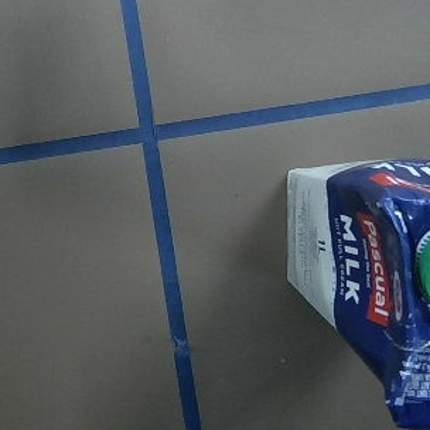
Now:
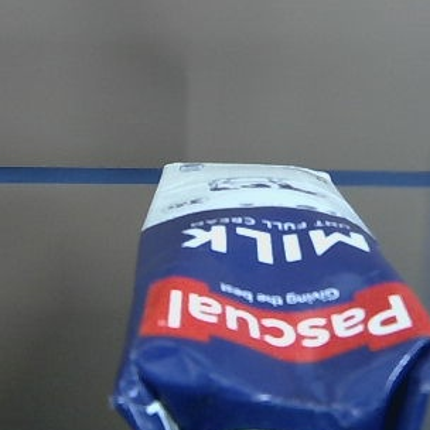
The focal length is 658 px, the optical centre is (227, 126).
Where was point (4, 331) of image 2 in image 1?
hidden
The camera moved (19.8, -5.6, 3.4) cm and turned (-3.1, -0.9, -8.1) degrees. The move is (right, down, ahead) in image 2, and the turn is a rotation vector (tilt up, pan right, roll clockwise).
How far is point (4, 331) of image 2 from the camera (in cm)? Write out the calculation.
Same point in image 1: hidden, so can't triangulate
Depth ≈ 37.8 cm
